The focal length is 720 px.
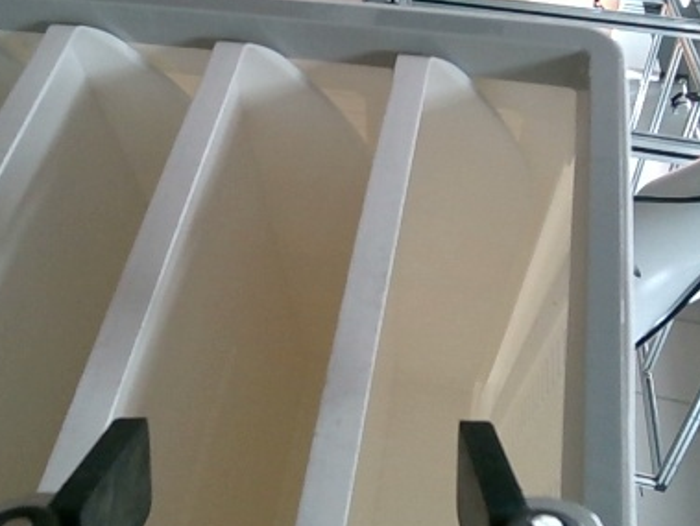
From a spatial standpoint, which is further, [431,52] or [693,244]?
[693,244]

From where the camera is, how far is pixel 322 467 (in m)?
0.184

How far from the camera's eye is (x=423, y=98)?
25.6 cm

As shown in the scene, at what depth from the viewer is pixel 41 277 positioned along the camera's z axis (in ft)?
0.834

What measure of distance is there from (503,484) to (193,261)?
0.133 m

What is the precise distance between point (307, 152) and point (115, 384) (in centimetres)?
12.0

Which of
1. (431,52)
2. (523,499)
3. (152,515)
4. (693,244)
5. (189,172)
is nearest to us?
(523,499)

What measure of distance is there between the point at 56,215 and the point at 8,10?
8.4 cm

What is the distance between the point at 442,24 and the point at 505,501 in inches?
6.80

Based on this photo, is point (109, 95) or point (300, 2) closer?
point (300, 2)

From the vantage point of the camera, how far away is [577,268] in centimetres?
20.9

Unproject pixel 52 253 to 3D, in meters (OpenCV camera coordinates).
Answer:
(-0.108, -0.004, 0.259)

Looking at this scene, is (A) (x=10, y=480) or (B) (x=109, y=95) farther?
(B) (x=109, y=95)

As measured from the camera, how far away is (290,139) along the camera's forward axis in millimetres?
275

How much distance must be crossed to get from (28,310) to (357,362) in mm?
124

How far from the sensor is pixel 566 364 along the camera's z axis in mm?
201

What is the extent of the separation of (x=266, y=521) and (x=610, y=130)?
16.8 cm

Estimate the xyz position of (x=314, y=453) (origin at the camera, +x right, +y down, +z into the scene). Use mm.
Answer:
(-9, 48, 186)

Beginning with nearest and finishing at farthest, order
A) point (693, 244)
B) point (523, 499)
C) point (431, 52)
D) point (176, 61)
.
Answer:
point (523, 499), point (431, 52), point (176, 61), point (693, 244)

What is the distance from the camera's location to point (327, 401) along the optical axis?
192 mm

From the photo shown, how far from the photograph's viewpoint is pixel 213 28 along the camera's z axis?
26.0cm

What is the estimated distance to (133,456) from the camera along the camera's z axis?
0.492ft

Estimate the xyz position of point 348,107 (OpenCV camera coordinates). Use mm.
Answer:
(-1, -61, 279)
